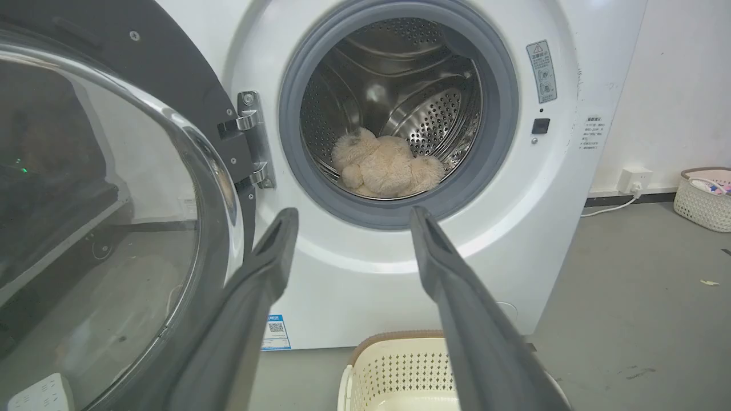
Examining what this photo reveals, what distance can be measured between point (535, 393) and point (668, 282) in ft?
3.54

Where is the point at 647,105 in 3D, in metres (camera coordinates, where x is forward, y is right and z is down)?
(0.896, 0.983, -0.319)

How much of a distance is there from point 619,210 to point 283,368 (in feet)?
4.20

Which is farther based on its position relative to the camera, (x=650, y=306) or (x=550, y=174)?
(x=650, y=306)

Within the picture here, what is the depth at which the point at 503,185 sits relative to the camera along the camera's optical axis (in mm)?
445

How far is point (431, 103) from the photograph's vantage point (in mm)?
517

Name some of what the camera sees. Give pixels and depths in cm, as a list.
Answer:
- plush laundry (383, 166): 52.2 cm

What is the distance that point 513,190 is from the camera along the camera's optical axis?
1.465ft

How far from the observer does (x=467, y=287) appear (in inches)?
2.81

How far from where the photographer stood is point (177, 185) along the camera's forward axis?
0.827 ft

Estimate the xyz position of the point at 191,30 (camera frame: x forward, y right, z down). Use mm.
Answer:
(324, -200, -200)

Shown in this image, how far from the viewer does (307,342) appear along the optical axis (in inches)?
23.00

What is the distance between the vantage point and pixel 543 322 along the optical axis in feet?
2.13

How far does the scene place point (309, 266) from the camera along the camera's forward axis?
19.19 inches

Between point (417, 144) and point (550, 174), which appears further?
point (417, 144)

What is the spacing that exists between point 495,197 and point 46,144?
1.699 ft

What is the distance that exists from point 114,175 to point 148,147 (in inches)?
1.65

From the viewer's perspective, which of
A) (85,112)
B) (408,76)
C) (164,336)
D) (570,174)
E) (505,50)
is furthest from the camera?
(408,76)
